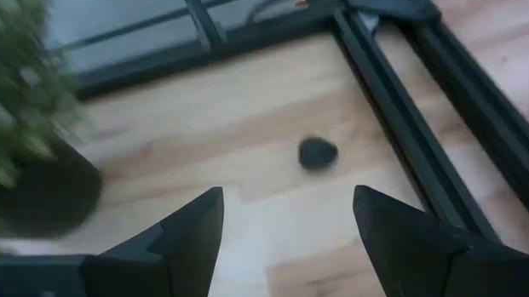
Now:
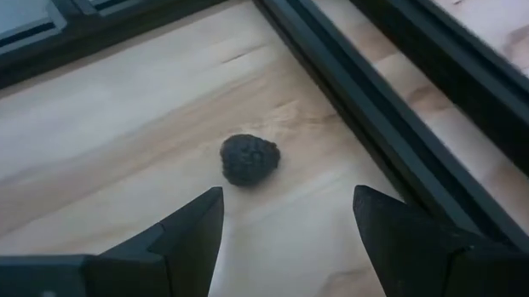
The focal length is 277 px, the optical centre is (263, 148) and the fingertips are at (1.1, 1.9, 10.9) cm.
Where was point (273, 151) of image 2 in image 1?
[333, 152]
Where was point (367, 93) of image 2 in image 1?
[406, 121]
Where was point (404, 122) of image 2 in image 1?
[428, 147]
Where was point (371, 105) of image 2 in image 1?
[407, 131]
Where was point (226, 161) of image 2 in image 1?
[301, 152]
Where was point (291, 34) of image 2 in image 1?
[359, 69]
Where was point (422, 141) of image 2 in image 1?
[438, 161]
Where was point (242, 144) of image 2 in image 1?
[313, 144]
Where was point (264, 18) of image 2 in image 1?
[342, 53]
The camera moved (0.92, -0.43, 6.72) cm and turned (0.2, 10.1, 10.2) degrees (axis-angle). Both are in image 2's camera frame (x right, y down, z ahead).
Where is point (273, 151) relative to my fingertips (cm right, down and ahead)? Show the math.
Match in image 1: (333, 152)
Lens distortion: small
Without the rotation = (333, 152) rotated by (-0.2, -10.1, -10.2) degrees = (283, 145)
Parallax in x = 283 - 273 = 10 px
Pixels from centre = 283 - 263 = 20 px
Depth = (focal length * move right - pixels from centre * move ahead) / parallax = (277 * 0.92 - 20 * 6.72) / 10 = (254.84 - 134.4) / 10 = 120.44 / 10 = 12.0 cm
Right of the camera = (x - centre x) * depth / focal length = (273 - 263) * 12.0 / 277 = 0.4 cm
Down from the camera = (y - centre y) * depth / focal length = (151 - 148) * 12.0 / 277 = 0.1 cm
From the fingertips = (right, down, depth) - fingertips = (0.4, 0.1, 12.0) - (1.1, 1.9, 10.9) = (-0.7, -1.8, 1.1) cm
Between the fingers? no
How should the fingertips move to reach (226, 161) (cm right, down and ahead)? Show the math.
Match in image 1: (301, 152)
Lens distortion: small
Without the rotation = (301, 152) rotated by (-0.2, -10.1, -10.2) degrees = (252, 151)
Parallax in x = 252 - 226 = 26 px
Pixels from centre = 252 - 263 = -11 px
Depth = (focal length * move right - pixels from centre * move ahead) / parallax = (277 * 0.92 - (-11) * 6.72) / 26 = (254.84 - (-73.92)) / 26 = 328.76 / 26 = 12.6 cm
Right of the camera = (x - centre x) * depth / focal length = (226 - 263) * 12.6 / 277 = -1.7 cm
Down from the camera = (y - centre y) * depth / focal length = (161 - 148) * 12.6 / 277 = 0.6 cm
From the fingertips = (right, down, depth) - fingertips = (-1.7, 0.6, 12.6) - (1.1, 1.9, 10.9) = (-2.8, -1.3, 1.7) cm
Between the fingers? no
